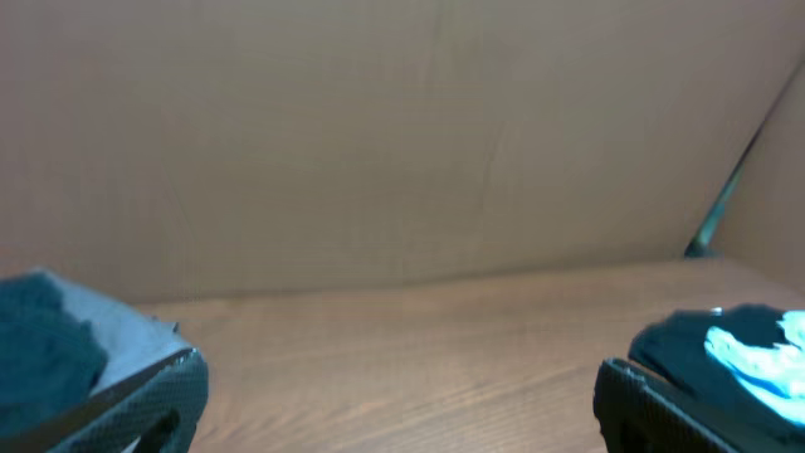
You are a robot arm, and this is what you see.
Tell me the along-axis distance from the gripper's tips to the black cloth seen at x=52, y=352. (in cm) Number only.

22

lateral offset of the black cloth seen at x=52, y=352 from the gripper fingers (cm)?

left: 33

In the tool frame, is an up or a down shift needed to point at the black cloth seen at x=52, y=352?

down

